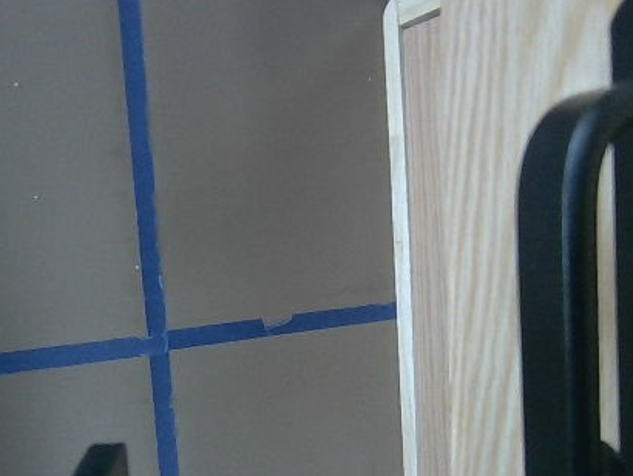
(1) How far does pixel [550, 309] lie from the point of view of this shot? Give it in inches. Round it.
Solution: Approximately 5 in.
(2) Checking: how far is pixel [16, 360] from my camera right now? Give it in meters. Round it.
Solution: Approximately 0.32 m.
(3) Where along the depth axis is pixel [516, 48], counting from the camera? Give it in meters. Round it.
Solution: Approximately 0.18 m.
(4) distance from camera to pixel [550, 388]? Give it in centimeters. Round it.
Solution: Approximately 13 cm.
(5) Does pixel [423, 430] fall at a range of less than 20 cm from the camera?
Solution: No.
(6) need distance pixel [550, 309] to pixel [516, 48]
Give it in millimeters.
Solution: Approximately 84 mm.
